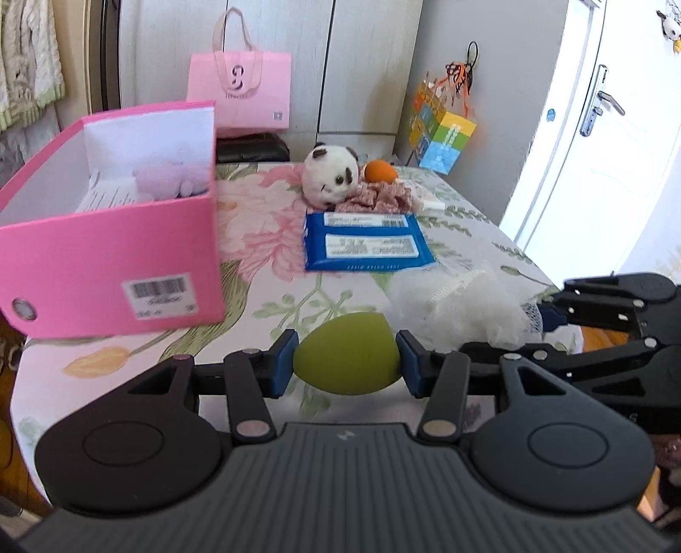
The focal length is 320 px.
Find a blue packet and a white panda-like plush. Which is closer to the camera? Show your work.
Blue packet: pixel (339, 240), depth ≈ 31.2 cm
White panda-like plush: pixel (332, 169), depth ≈ 35.1 cm
Compare the depths: 31.2 < 35.1
Closer to the camera: blue packet
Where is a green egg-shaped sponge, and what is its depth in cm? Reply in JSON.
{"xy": [351, 356], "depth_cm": 13.3}
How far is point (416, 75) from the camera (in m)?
1.055
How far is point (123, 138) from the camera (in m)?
0.332
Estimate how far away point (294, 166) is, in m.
0.479
